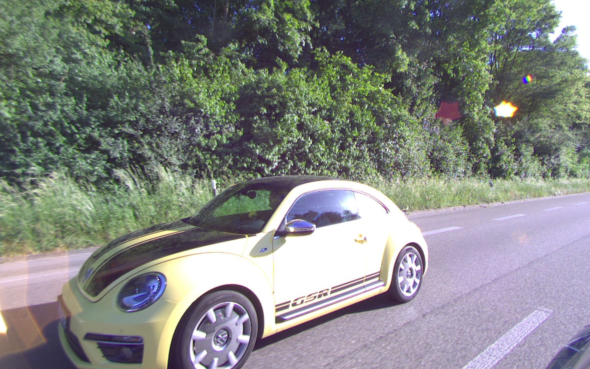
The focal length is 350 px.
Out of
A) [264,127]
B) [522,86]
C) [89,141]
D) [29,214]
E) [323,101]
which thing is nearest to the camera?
[29,214]

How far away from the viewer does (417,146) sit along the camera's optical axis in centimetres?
2018

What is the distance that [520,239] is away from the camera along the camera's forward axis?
833 centimetres

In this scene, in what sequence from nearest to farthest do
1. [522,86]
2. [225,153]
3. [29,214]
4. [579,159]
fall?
1. [29,214]
2. [225,153]
3. [522,86]
4. [579,159]

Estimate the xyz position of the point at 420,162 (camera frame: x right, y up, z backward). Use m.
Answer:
(7.20, 1.23, -19.97)

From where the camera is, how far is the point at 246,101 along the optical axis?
1447cm

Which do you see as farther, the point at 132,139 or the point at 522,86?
the point at 522,86

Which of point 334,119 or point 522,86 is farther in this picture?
point 522,86

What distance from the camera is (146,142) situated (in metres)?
9.99

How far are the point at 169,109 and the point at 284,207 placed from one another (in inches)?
327

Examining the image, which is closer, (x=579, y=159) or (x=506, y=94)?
(x=506, y=94)

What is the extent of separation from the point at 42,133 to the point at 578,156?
57.6 meters

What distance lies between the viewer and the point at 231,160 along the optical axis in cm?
1150

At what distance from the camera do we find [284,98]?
1297cm

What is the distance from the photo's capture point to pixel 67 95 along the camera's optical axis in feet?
31.6

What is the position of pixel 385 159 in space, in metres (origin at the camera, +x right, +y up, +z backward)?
(4.45, 1.21, -17.11)

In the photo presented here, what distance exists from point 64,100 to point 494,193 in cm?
2097

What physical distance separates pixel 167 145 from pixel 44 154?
9.74 feet

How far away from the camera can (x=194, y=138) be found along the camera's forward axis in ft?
36.4

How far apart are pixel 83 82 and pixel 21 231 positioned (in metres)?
5.61

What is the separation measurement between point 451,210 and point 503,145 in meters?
17.3

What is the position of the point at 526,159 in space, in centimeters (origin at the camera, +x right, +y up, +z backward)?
(2012, 210, -3008)

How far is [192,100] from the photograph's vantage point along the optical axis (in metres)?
11.1
